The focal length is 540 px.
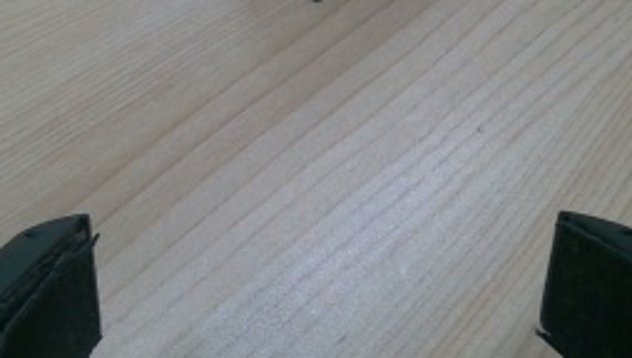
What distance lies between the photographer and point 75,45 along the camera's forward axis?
0.183 m

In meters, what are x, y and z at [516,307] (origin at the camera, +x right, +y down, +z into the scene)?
(0.054, 0.035, 0.150)

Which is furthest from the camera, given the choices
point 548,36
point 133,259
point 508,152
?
point 548,36

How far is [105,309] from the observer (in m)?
0.141

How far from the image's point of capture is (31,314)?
0.067 meters

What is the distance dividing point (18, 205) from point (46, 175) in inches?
0.48

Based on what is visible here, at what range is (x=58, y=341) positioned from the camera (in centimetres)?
7.5

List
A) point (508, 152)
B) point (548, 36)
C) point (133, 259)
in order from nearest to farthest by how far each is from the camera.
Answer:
point (133, 259)
point (508, 152)
point (548, 36)

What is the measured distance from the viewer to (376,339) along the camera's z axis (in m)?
0.143

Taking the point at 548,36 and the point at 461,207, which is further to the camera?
the point at 548,36

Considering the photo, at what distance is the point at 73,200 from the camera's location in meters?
0.156

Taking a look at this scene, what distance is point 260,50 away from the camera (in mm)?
187

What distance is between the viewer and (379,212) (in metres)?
0.161

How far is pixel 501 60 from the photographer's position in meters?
0.190

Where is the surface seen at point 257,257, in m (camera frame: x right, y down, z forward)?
(-0.017, 0.022, 0.152)

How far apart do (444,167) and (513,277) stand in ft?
0.124

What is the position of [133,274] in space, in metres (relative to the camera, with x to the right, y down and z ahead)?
(-0.052, 0.027, 0.147)

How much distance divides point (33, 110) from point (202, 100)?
0.183 feet

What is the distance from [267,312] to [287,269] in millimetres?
13

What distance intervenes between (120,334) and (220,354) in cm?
2.8

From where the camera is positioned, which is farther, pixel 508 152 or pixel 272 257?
pixel 508 152

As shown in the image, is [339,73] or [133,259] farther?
[339,73]

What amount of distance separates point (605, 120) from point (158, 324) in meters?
0.151
